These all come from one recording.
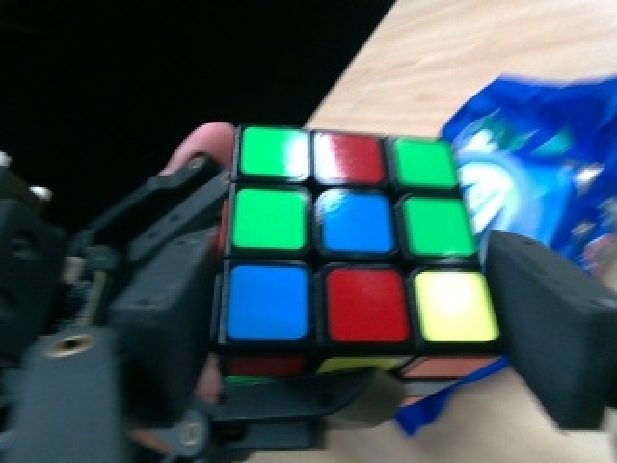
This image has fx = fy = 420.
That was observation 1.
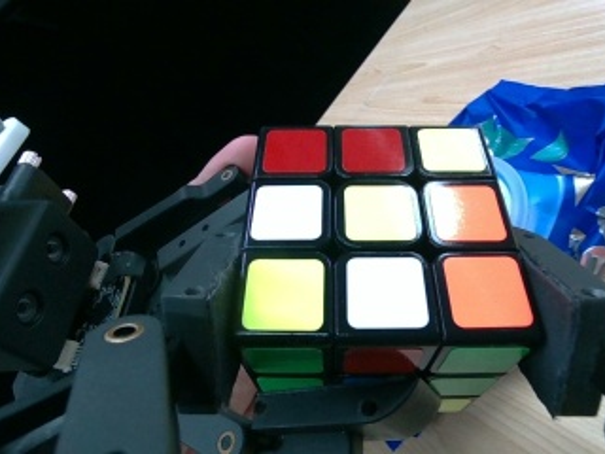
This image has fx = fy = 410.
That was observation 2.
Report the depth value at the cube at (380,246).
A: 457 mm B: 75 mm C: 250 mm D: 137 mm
B
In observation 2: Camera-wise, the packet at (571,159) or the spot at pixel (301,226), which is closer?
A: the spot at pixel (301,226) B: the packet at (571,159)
A
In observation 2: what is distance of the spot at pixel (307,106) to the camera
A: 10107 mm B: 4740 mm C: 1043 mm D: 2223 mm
C
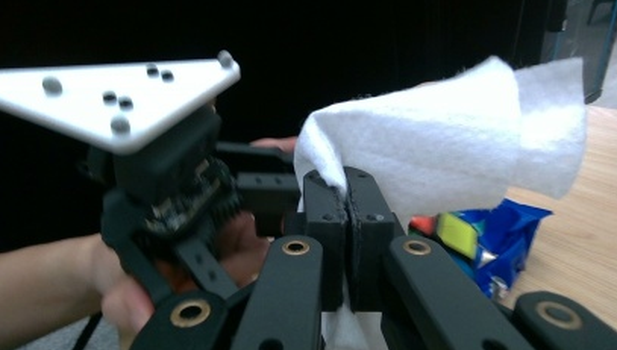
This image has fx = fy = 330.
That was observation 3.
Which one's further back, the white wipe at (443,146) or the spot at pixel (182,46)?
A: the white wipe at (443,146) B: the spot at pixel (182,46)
B
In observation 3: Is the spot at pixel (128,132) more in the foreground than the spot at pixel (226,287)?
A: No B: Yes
B
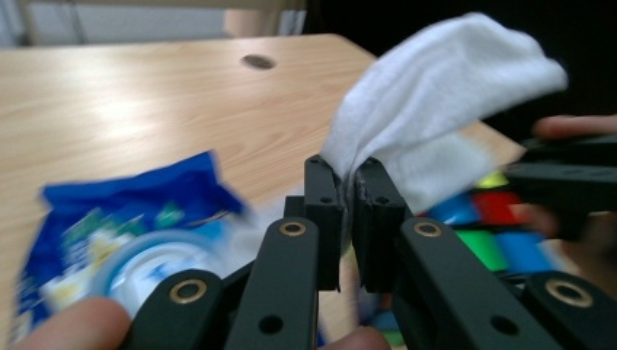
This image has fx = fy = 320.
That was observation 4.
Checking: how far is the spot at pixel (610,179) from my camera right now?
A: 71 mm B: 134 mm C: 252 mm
B
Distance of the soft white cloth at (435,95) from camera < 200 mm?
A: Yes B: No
A
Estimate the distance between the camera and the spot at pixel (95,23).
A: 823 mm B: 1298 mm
B
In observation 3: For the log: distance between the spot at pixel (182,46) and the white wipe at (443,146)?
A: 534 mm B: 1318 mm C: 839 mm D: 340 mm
C
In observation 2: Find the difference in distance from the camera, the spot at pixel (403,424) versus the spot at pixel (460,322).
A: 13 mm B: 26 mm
B
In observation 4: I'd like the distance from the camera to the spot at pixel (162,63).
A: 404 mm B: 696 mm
A
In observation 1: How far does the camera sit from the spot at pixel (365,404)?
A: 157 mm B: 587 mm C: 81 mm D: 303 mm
C
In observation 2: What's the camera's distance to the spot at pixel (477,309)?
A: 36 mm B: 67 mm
B
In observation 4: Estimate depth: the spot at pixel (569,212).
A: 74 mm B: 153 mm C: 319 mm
B
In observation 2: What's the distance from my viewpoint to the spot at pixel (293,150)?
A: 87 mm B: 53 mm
A
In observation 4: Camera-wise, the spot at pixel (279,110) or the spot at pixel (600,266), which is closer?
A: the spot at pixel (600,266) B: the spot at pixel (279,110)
A
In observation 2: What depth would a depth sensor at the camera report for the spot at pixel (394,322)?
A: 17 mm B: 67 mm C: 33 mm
B
